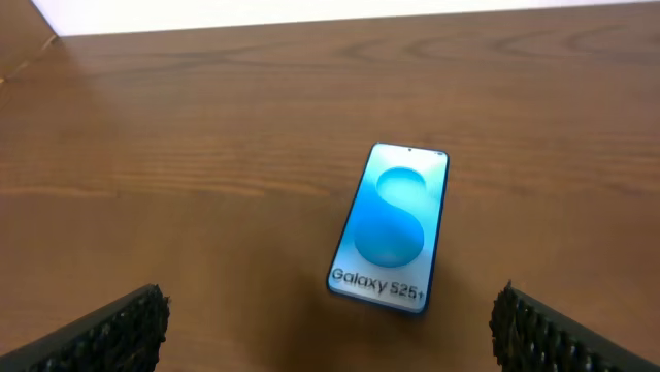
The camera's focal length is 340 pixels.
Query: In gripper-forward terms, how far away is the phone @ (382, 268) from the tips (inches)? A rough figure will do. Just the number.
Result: 5
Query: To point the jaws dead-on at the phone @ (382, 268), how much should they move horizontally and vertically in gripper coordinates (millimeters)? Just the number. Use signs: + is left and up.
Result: (-37, -93)
